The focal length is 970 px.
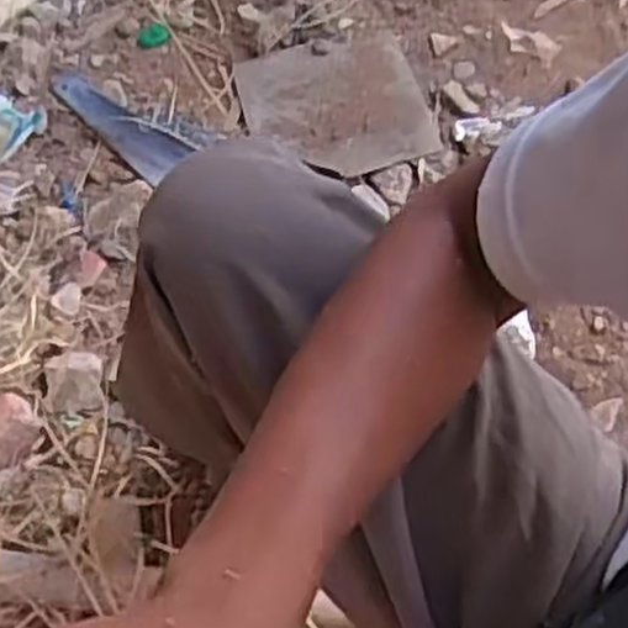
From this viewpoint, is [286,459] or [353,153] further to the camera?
[353,153]

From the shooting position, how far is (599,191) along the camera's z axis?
385 millimetres

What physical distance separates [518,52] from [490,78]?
0.060 metres

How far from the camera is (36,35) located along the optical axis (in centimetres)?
119.0

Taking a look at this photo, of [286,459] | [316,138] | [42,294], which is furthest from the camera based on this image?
[316,138]

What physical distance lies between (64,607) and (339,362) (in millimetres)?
483

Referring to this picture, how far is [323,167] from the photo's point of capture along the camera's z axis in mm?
1114

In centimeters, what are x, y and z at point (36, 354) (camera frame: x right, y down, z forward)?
(-27.4, 3.9, 96.2)

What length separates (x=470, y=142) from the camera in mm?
1142

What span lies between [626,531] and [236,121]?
0.781 m

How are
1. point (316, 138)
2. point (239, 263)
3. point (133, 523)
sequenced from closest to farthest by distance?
point (239, 263) < point (133, 523) < point (316, 138)

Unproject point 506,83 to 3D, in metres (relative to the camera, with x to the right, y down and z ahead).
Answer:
(0.242, -0.290, 1.197)

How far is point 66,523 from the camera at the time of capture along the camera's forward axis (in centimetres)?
87.2

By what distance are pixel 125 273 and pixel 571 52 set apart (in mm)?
640

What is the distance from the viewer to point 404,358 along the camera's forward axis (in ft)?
1.401

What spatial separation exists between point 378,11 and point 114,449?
2.224ft

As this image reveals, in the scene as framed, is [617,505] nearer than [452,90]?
Yes

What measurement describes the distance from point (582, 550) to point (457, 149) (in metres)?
0.690

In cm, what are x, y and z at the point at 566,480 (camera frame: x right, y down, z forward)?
(13.5, 8.8, 52.9)

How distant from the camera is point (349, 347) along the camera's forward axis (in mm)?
427

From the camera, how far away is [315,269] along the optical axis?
49.2 centimetres

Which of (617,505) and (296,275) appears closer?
(296,275)

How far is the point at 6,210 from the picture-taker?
107.9 centimetres
